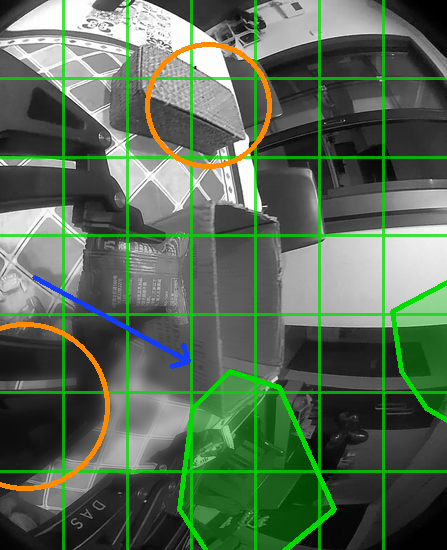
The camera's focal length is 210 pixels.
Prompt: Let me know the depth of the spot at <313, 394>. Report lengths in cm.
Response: 195.1 centimetres.

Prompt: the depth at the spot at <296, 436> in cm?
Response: 189.9 centimetres.

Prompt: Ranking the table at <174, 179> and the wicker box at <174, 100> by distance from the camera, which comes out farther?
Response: The table.

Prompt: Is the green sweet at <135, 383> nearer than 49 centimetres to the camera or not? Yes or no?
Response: Yes.

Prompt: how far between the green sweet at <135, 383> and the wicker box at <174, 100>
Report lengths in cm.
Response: 41.4 centimetres.

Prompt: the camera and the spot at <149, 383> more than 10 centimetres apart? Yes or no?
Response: Yes.

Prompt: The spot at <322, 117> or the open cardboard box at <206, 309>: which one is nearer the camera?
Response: The open cardboard box at <206, 309>.

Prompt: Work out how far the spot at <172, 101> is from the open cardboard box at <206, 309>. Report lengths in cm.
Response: 28.7 centimetres.

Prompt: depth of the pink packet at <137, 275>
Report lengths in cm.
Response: 9.3 centimetres.

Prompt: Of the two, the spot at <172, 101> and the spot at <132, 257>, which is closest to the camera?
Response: The spot at <132, 257>.

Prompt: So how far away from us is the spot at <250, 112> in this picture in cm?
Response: 62.2 centimetres.

